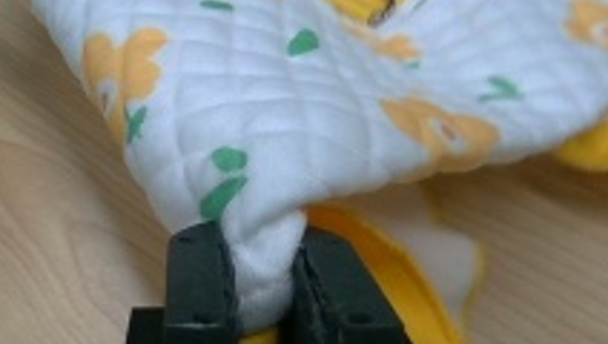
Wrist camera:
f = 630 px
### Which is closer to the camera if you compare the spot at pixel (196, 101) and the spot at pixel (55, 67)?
spot at pixel (196, 101)

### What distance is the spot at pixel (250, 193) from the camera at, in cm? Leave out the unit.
10.1

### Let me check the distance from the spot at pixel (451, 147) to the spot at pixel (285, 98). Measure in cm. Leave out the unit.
4.0

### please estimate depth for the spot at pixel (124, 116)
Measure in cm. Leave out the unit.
12.5

